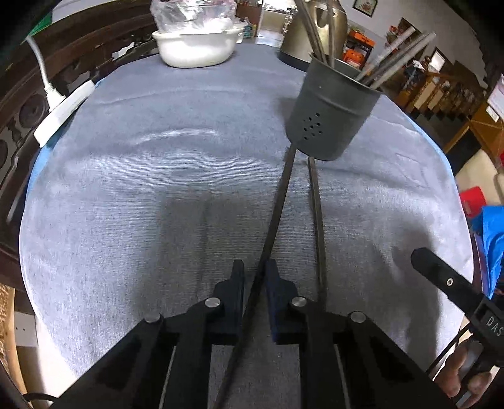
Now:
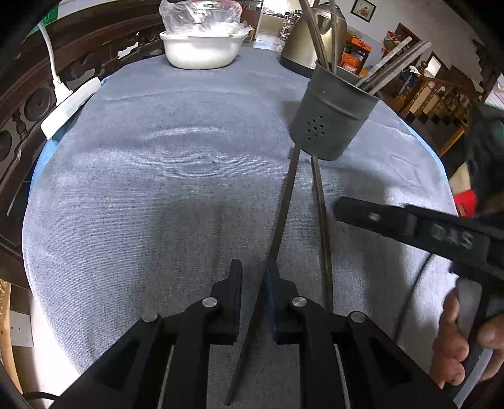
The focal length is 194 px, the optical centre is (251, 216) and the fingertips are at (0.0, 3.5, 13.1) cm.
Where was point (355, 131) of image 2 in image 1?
[356, 129]
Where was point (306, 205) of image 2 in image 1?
[301, 212]
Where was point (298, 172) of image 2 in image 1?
[293, 175]
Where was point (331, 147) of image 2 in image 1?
[330, 146]
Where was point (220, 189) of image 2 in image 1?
[208, 196]
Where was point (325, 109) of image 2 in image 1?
[322, 105]
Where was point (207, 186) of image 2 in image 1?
[194, 193]
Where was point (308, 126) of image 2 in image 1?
[305, 125]
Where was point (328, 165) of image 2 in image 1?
[327, 166]
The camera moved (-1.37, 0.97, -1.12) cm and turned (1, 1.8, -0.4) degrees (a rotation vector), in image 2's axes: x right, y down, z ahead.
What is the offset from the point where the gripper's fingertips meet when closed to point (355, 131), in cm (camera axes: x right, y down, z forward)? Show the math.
Same point in image 1: (356, 129)
Lens distortion: too large to triangulate
Depth by eye ~ 18.1 cm
Right of the camera ~ 11.8 cm
Down from the camera ~ -9.6 cm
From the fingertips = (right, down, depth) - fingertips = (11.8, -9.6, 18.1) - (0.0, 3.5, 13.1) = (11.8, -13.1, 5.0) cm
Would closing now pinch that exact spot? no
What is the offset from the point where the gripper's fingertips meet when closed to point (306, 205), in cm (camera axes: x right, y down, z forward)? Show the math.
Same point in image 1: (301, 212)
Lens distortion: too large to triangulate
Depth by eye ~ 17.7 cm
Right of the camera ~ 5.2 cm
Down from the camera ~ -1.0 cm
From the fingertips = (right, down, depth) - fingertips = (5.2, -1.0, 17.7) - (0.0, 3.5, 13.1) = (5.2, -4.5, 4.6) cm
Would closing now pinch that exact spot? no
